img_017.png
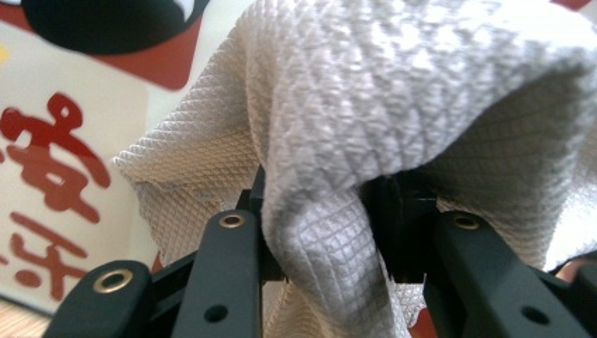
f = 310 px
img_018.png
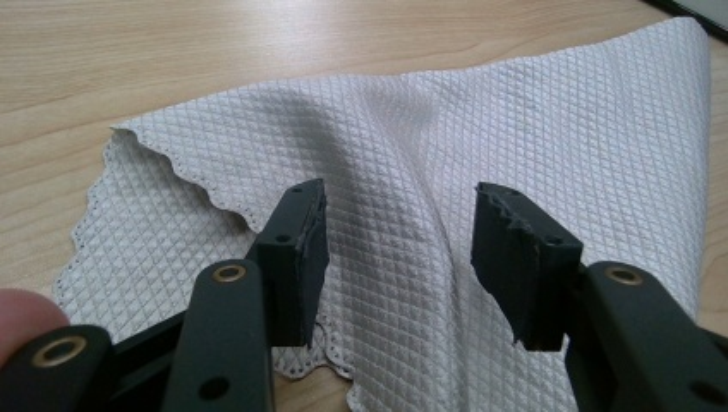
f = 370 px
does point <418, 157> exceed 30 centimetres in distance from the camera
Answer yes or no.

No

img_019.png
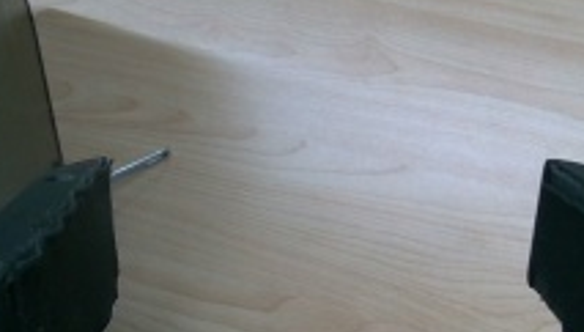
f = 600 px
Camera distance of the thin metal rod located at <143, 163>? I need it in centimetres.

39.4 centimetres

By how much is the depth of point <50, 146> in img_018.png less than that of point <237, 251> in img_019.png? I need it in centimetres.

26.7 centimetres

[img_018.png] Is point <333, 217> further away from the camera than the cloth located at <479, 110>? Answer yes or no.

No

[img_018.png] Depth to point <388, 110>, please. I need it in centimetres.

11.3 centimetres

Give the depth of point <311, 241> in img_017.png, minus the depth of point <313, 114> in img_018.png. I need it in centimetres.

-4.6 centimetres

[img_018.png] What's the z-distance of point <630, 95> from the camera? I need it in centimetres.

14.2 centimetres

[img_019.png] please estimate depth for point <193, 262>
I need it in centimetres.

38.2 centimetres

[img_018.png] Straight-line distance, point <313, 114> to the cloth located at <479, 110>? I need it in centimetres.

6.4 centimetres

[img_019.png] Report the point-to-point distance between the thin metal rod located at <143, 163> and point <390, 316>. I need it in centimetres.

18.7 centimetres

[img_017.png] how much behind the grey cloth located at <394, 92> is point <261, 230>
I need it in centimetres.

2.4 centimetres

